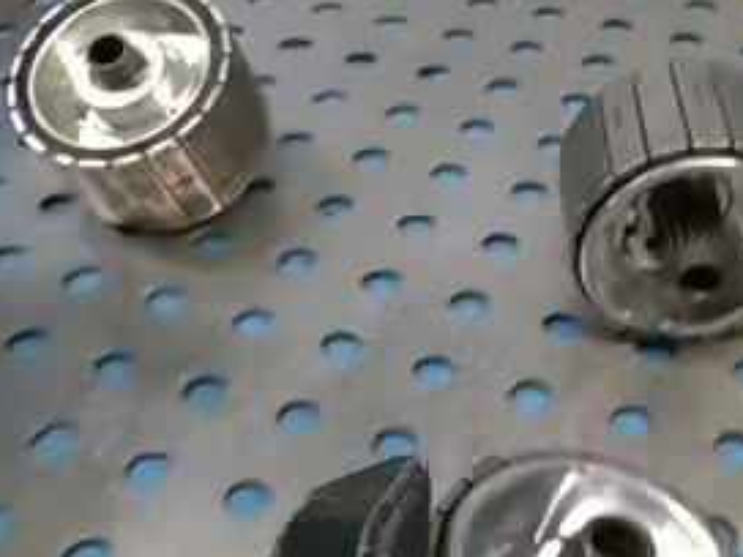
Not the length, the width: how wide is the metal roller at x=129, y=83 (meters)?
Answer:
approx. 0.041 m
Where along the depth axis is the metal roller at x=129, y=83, counting from the camera (meters)?
Answer:
approx. 0.166 m
